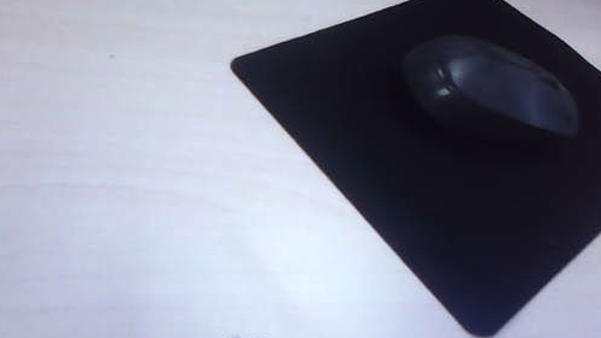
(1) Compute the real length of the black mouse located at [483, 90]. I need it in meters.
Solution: 0.095
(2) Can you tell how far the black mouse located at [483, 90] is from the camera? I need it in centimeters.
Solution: 26.5
